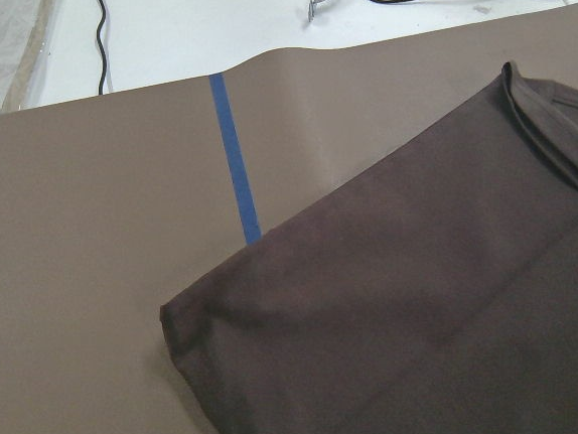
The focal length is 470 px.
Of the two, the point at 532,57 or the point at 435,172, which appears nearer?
the point at 435,172

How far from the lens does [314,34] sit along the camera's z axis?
512mm

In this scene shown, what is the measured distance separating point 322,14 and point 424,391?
0.428 meters

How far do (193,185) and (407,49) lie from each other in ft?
0.632

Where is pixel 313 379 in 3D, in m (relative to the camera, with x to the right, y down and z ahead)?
(0.012, 0.082, 0.235)

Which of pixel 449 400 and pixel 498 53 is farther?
pixel 498 53

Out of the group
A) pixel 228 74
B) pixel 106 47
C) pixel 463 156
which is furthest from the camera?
pixel 106 47

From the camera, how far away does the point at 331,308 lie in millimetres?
251

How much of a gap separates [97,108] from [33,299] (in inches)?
5.57

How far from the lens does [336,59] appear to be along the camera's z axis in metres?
0.352

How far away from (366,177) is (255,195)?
71mm

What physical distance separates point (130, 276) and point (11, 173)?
0.382ft

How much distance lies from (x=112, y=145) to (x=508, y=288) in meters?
0.267

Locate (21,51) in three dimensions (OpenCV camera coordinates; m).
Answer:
(-0.279, -0.172, 0.488)

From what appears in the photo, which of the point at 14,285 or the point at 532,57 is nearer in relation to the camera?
the point at 14,285

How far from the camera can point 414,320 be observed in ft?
0.841

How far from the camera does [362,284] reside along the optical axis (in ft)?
0.855

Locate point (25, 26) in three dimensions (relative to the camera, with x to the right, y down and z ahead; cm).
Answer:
(-28.4, -20.6, 50.5)

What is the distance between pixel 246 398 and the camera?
231 millimetres

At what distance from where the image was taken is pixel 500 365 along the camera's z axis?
0.246 metres

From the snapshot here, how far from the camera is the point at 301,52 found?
353 mm

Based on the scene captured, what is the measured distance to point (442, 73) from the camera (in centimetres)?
34.6

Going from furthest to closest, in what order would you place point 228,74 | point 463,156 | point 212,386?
point 228,74 > point 463,156 > point 212,386
